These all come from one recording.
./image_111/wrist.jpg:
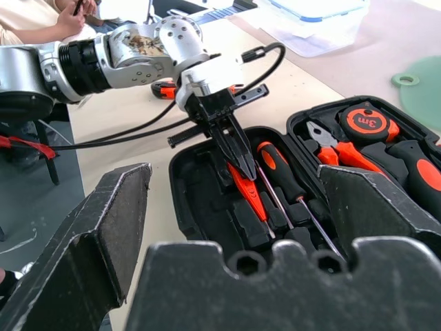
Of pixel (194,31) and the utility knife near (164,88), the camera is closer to pixel (194,31).
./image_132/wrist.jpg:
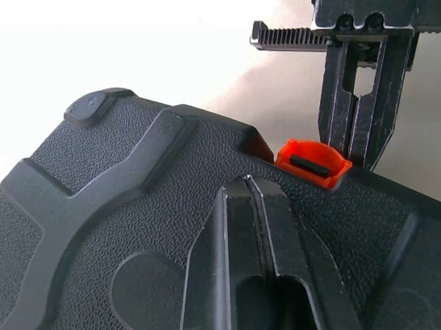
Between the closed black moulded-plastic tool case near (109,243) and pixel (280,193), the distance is 0.066 meters.
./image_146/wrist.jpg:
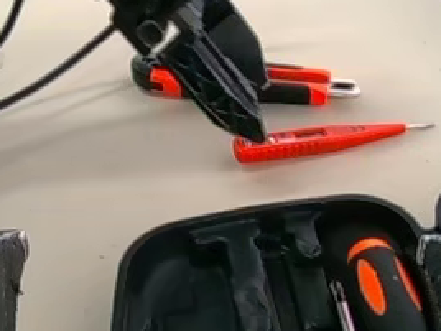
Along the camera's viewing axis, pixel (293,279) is 0.295 meters out.
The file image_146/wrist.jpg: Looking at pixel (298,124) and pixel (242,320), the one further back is pixel (298,124).
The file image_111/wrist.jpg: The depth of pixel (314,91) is 0.428 meters.
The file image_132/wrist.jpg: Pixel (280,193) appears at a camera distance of 0.085 meters.
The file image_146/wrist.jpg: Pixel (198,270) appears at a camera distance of 0.309 meters.
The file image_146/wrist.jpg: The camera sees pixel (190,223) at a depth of 0.309 meters.
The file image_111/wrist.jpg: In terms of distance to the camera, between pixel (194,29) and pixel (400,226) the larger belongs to pixel (194,29).
